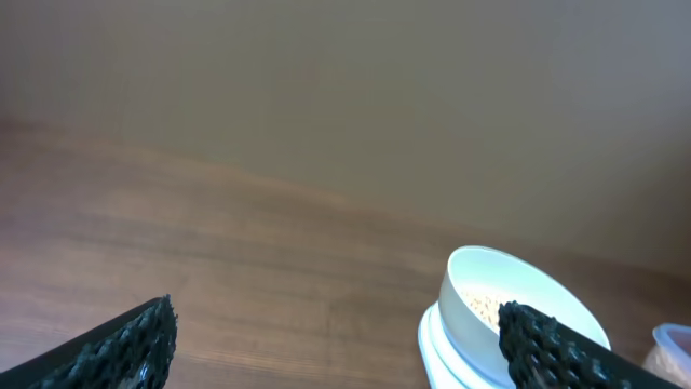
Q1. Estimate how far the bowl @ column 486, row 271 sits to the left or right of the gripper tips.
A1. Right 171 mm

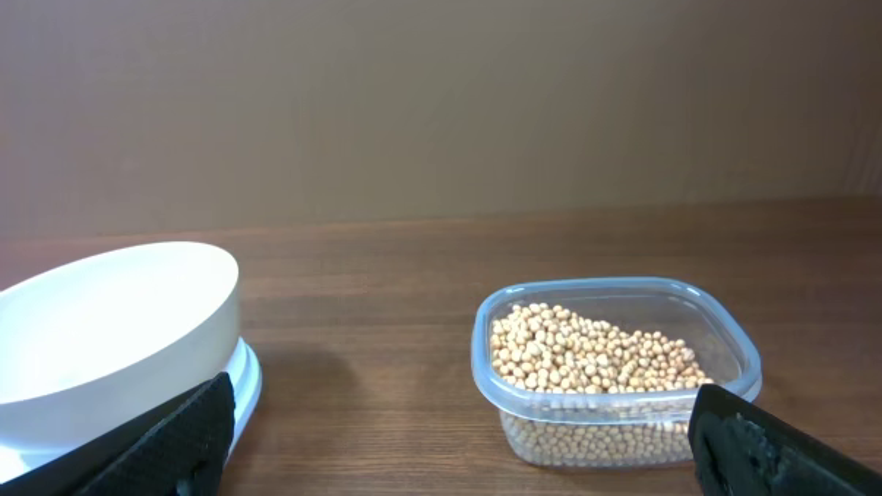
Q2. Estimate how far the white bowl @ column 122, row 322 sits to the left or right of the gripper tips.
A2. Left 265 mm

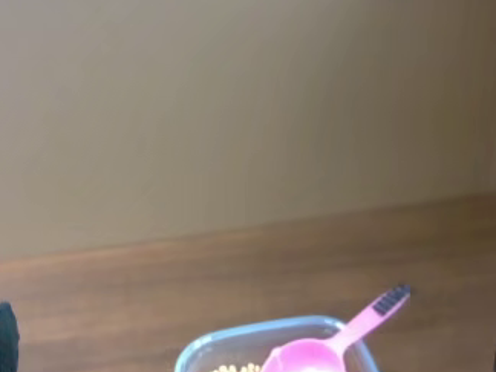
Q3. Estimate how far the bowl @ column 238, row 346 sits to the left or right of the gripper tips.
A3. Left 20 mm

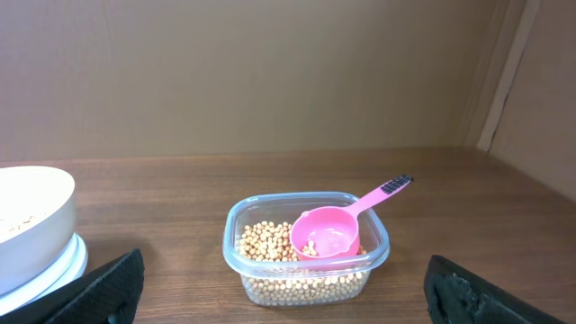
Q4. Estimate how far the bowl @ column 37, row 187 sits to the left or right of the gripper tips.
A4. Left 290 mm

